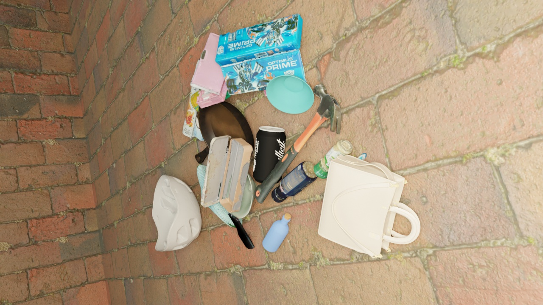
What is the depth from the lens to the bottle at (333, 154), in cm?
90.0
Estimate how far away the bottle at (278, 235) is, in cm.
106.7
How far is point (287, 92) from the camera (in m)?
0.950
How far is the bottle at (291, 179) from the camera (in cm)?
100.2
